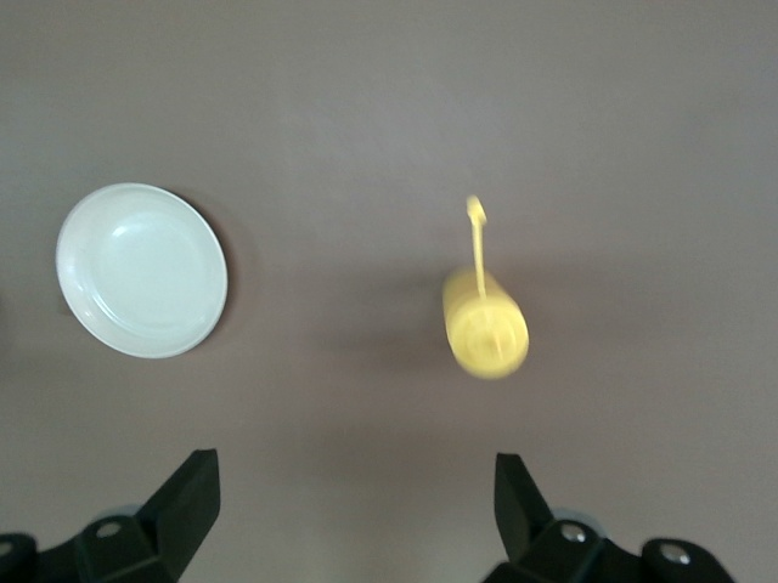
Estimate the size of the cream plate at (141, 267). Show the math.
True span ≈ 20.2 cm
Opposite edges: (101, 188), (182, 351)
Span in pixels = √((182 − 101)² + (351 − 188)²) = 182 px
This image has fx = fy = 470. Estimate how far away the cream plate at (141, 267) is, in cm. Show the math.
Depth = focal length × true span ÷ span in pixels = 470 × 20.2 ÷ 182 = 52.2 cm
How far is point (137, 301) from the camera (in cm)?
55.5
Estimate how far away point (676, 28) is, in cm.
46.3
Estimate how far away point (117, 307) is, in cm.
55.8
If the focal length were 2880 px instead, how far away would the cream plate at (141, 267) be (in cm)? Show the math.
Depth = focal length × true span ÷ span in pixels = 2880 × 20.2 ÷ 182 = 319.6 cm
